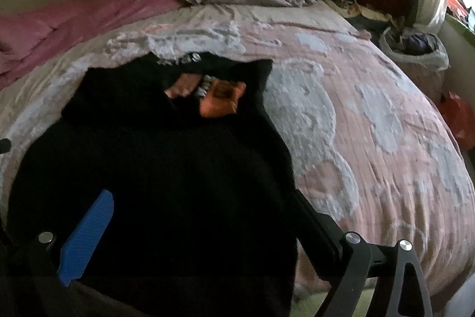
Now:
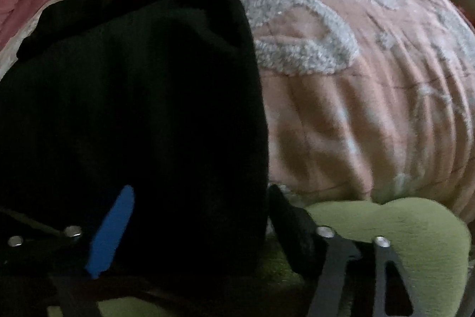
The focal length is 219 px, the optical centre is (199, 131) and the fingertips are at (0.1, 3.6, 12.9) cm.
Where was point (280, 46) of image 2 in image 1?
[311, 198]
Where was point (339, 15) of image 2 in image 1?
[352, 170]
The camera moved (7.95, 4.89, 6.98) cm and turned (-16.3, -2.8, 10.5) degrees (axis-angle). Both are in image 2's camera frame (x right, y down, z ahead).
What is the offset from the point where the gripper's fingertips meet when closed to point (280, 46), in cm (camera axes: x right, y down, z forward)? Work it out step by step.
In image 1: (311, 198)
Lens distortion: too large to triangulate
Estimated depth: about 13.8 cm
Right of the camera: about 5.7 cm
Down from the camera: about -6.0 cm
From the fingertips = (right, down, depth) - fingertips = (5.7, -6.0, 13.8) - (0.1, 3.6, 12.9) = (5.6, -9.6, 0.9) cm
Would the fingertips close on that exact spot? no
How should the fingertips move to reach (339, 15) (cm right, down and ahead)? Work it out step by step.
In image 1: (352, 170)
Lens distortion: too large to triangulate
Estimated depth: about 13.7 cm
Right of the camera: about 11.9 cm
Down from the camera: about -9.8 cm
From the fingertips = (right, down, depth) - fingertips = (11.9, -9.8, 13.7) - (0.1, 3.6, 12.9) = (11.8, -13.4, 0.8) cm
Would the fingertips close on that exact spot? no
